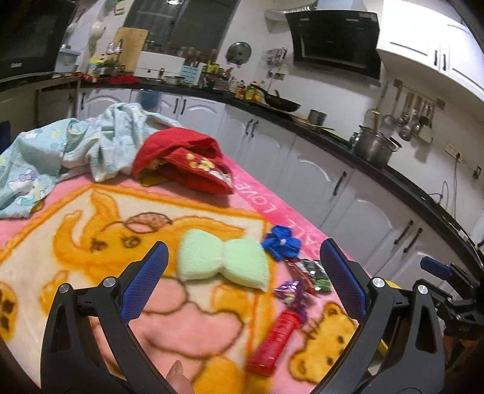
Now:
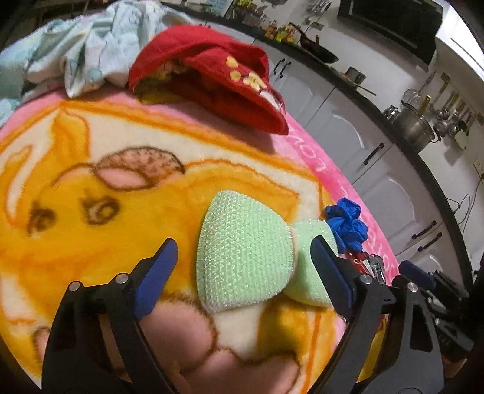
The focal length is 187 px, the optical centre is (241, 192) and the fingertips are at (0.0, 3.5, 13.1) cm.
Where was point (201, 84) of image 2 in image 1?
[176, 170]
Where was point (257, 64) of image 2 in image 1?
[210, 148]
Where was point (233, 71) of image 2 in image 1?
[191, 162]
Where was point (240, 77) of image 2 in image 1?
[196, 165]
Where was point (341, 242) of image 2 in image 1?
[275, 253]
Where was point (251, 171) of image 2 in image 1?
[210, 220]
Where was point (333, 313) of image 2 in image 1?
[271, 296]
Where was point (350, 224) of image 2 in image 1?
[280, 240]
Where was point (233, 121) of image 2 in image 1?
[199, 190]
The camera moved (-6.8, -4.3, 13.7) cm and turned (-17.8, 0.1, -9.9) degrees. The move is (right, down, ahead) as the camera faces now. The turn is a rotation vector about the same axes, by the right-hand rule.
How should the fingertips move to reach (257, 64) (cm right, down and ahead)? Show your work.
Same point in image 1: (210, 148)
Lens distortion: too large to triangulate
Estimated depth ≈ 23.2 cm
Right of the camera ≈ 2.4 cm
Down from the camera ≈ -19.3 cm
Offset = (right, down, depth) − fingertips = (2.4, -19.3, 23.2) − (0.0, 3.5, 13.1) = (2.4, -22.8, 10.1) cm
Between the fingers? no
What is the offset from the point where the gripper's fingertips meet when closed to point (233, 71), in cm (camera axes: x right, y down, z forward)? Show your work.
Same point in image 1: (191, 162)
Lens distortion: significant, but it mostly cancels in the depth
Corrected for the turn = (191, 162) rotated by (17.8, -0.1, 9.9) degrees = (197, 88)
Parallax in x = 197 − 233 = -36 px
Pixels from centre = 197 − 241 = -44 px
Depth = (focal length × move right − pixels from centre × move ahead) ÷ parallax = (187 × (-6.8) − (-44) × 13.7) ÷ (-36) = (-1271.6 − (-602.8)) ÷ (-36) = -668.8 ÷ (-36) = 18.6 cm
Right of the camera ≈ -1.0 cm
Down from the camera ≈ -14.2 cm
Offset = (right, down, depth) − fingertips = (-1.0, -14.2, 18.6) − (0.0, 3.5, 13.1) = (-1.0, -17.7, 5.5) cm
Between the fingers? no
